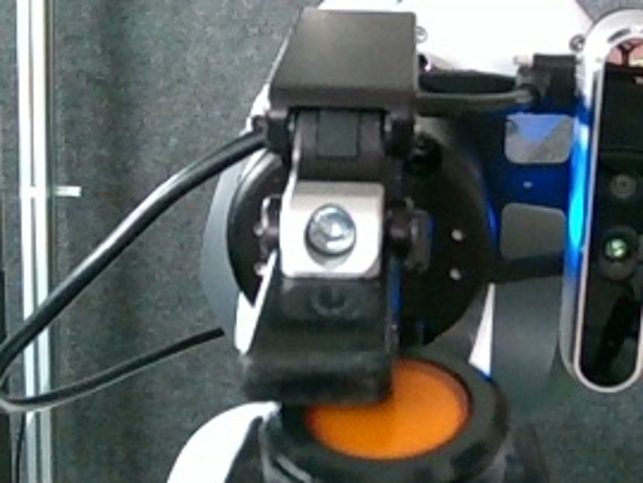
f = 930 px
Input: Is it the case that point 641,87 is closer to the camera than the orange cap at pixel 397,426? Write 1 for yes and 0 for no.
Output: 0
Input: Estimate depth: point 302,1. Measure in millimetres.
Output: 1426 mm.
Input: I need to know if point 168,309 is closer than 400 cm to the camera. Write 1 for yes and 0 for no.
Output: 1
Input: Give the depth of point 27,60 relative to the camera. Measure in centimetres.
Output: 139.7 cm.
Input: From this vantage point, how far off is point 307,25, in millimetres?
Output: 190 mm.
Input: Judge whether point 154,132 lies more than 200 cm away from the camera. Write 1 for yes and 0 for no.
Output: 0
